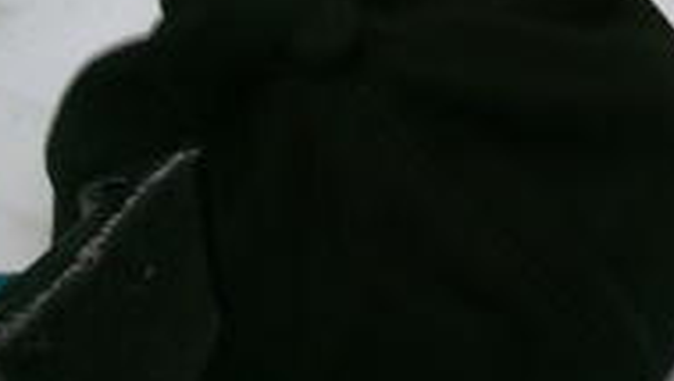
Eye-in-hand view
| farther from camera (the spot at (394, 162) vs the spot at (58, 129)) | spot at (58, 129) |
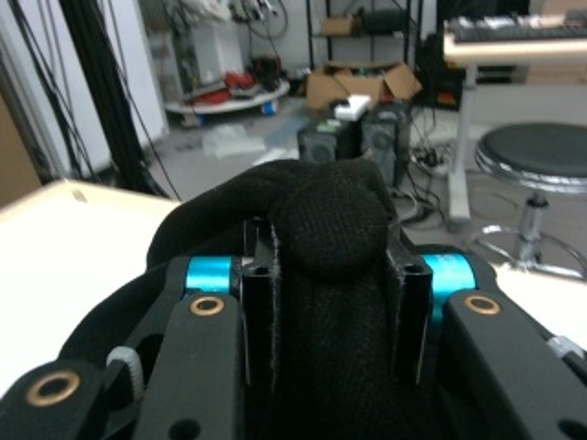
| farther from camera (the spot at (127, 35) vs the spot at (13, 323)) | spot at (127, 35) |
